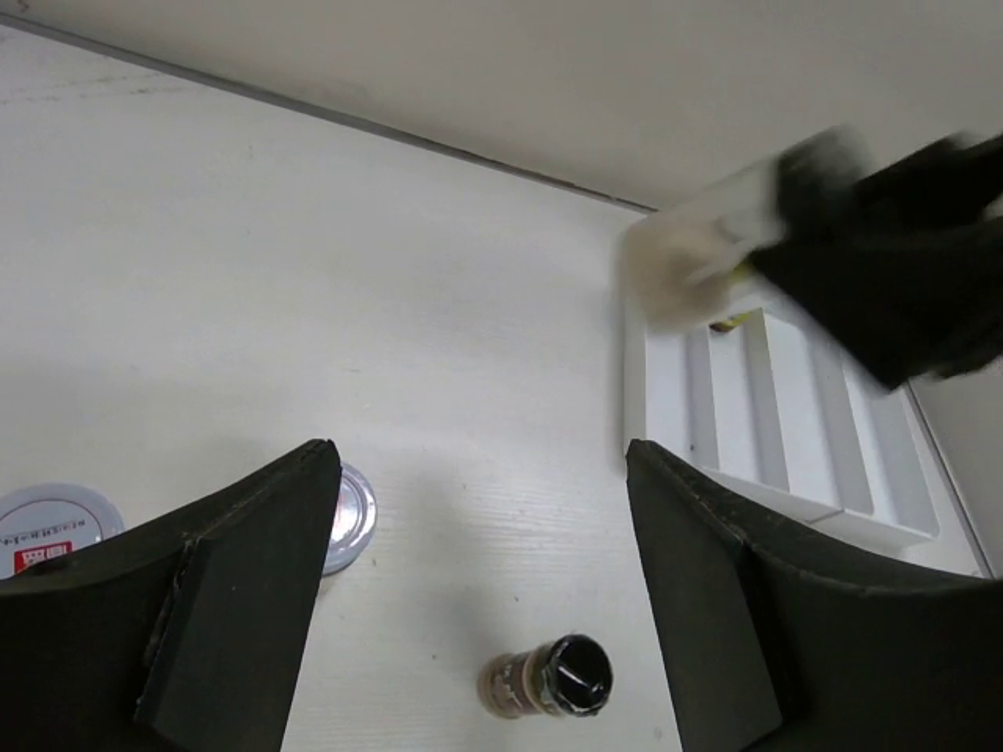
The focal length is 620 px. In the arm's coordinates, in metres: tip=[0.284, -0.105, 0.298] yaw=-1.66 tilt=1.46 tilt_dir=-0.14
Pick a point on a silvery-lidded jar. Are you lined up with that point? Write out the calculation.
Silvery-lidded jar: at (353, 514)
Spot straight below the gripper: (310, 644)
Error right in the image ≈ 0.001 m
Error up in the image ≈ 0.051 m
Image right, in the arm's axes = (cos(yaw), sin(yaw)) = (cos(-1.66), sin(-1.66)) = (-0.089, -0.996)
Image up, in the arm's axes = (-sin(yaw), cos(yaw)) = (0.996, -0.089)
Move = error right × image right + error up × image up = 0.001 × (-0.089, -0.996) + 0.051 × (0.996, -0.089) = (0.051, -0.006) m
Target = tip + move = (0.284, -0.105) + (0.051, -0.006) = (0.335, -0.111) m
Length of the move = √(0.051² + (-0.006)²) = 0.051 m
Lined up (within 0.02 m)? 0.051 ≥ 0.02, so no
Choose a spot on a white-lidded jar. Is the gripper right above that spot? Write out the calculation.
White-lidded jar: at (55, 525)
Spot straight below the gripper: (310, 644)
Error right in the image ≈ -0.129 m
Error up in the image ≈ 0.027 m
Image right, in the arm's axes = (cos(yaw), sin(yaw)) = (cos(-1.66), sin(-1.66)) = (-0.089, -0.996)
Image up, in the arm's axes = (-sin(yaw), cos(yaw)) = (0.996, -0.089)
Move = error right × image right + error up × image up = -0.129 × (-0.089, -0.996) + 0.027 × (0.996, -0.089) = (0.038, 0.126) m
Target = tip + move = (0.284, -0.105) + (0.038, 0.126) = (0.322, 0.021) m
Length of the move = √(0.038² + 0.126²) = 0.132 m
Lined up (within 0.02 m)? 0.132 ≥ 0.02, so no
